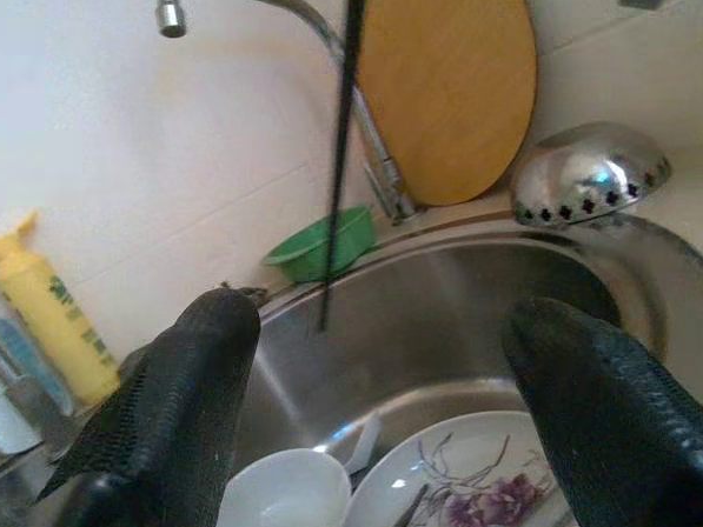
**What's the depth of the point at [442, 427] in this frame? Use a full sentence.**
The point at [442, 427] lies at roughly 0.412 m from the camera.

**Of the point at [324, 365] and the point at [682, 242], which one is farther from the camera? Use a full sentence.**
Depth comparison of the point at [682, 242] and the point at [324, 365]: the farther is the point at [324, 365].

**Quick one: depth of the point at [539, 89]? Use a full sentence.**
The distance between the lens and the point at [539, 89] is 0.468 m.

